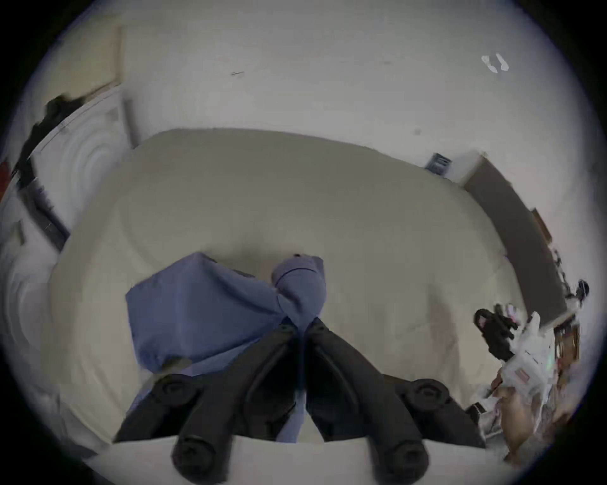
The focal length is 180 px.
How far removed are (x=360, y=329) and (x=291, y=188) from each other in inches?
15.52

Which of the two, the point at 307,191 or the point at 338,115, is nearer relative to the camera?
the point at 307,191

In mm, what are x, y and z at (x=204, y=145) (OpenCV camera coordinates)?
(-395, -389, 574)

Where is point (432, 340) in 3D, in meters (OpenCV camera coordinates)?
(0.301, 0.229, 0.309)

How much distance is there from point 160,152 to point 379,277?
883mm

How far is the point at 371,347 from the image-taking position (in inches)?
11.28

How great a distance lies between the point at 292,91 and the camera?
2.036 feet

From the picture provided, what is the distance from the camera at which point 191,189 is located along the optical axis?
41.7 centimetres

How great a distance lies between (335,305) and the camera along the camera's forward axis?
0.320m

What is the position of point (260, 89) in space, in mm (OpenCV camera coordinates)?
(-198, -698, 599)

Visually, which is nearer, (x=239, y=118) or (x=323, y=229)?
(x=323, y=229)

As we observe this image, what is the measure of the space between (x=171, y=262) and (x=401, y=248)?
550mm

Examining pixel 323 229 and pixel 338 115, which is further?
pixel 338 115

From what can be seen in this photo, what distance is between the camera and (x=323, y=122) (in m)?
0.753

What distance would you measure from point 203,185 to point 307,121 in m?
0.614

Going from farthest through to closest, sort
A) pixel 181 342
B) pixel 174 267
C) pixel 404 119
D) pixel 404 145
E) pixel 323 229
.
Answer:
1. pixel 404 145
2. pixel 404 119
3. pixel 323 229
4. pixel 174 267
5. pixel 181 342

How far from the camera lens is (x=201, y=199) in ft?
1.332

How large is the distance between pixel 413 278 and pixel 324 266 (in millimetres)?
242

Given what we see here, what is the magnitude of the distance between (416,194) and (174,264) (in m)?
0.851

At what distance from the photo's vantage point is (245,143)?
2.036ft

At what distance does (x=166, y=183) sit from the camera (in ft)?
1.369

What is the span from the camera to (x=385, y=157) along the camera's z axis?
0.817 meters

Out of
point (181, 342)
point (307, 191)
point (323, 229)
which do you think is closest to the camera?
point (181, 342)
